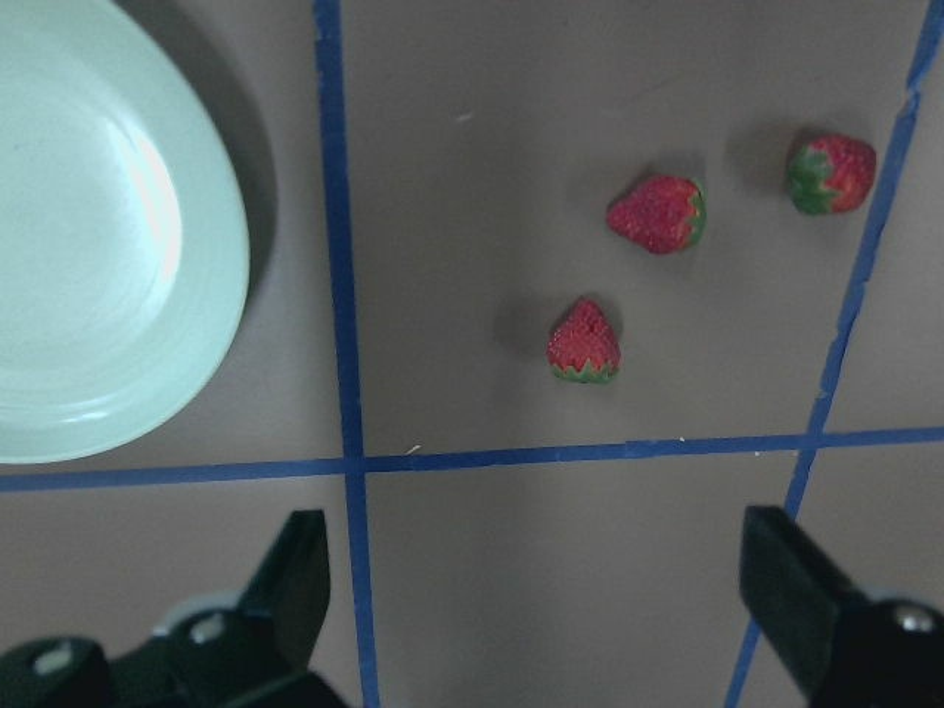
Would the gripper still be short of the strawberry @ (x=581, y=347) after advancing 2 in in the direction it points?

Yes

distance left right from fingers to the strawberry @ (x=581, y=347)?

2.7 cm to the right

